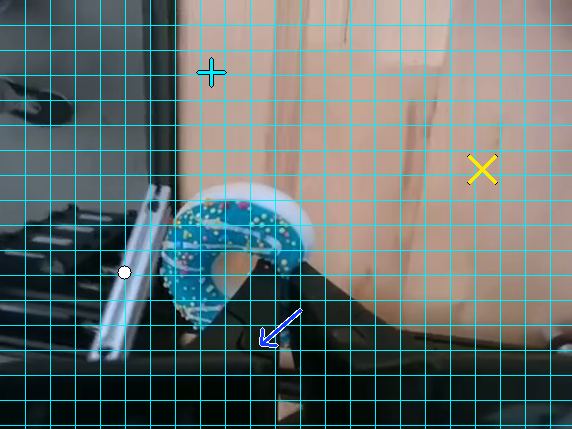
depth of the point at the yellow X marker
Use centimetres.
28.9 centimeters
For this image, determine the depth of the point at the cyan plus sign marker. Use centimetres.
29.0 centimeters
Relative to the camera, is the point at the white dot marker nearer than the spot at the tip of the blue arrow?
nope
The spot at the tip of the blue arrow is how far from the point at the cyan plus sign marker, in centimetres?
26.8 centimeters
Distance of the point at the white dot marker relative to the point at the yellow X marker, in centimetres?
27.6 centimeters
